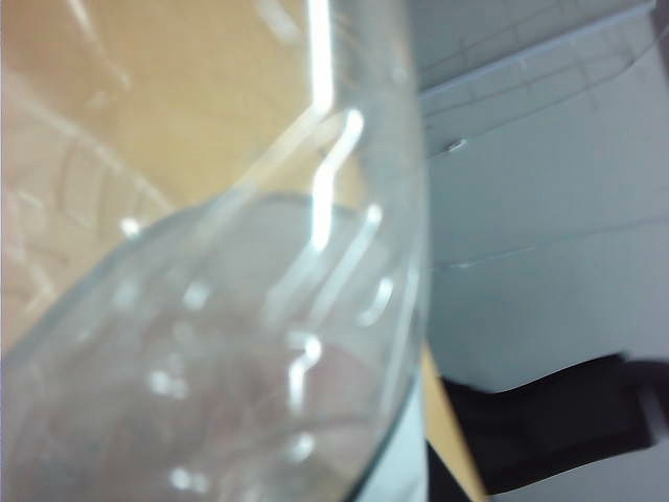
The distance between the lens and pixel 492,78 is 1.55 meters.
Between pixel 437,258 and pixel 489,23, the distance is 0.79 meters.
The estimated depth of pixel 547,244 from the camera is 1.58 meters.
The estimated depth of pixel 437,258 from the camera is 1.71 meters.
The z-distance from the camera to pixel 429,47 is 1.60 meters.
